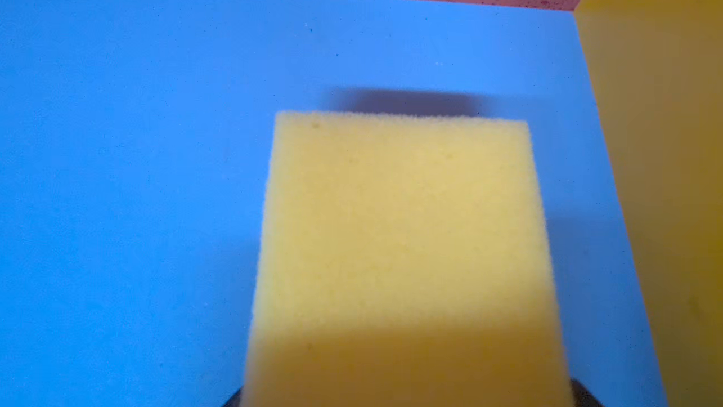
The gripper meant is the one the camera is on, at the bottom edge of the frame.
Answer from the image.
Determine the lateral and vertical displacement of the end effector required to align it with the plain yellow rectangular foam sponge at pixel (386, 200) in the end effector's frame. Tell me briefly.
You'd move 0.2 in left and 1.8 in up.
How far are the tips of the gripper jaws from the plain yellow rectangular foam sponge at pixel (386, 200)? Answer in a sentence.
The gap between the jaw tips and the plain yellow rectangular foam sponge at pixel (386, 200) is about 1.9 in.
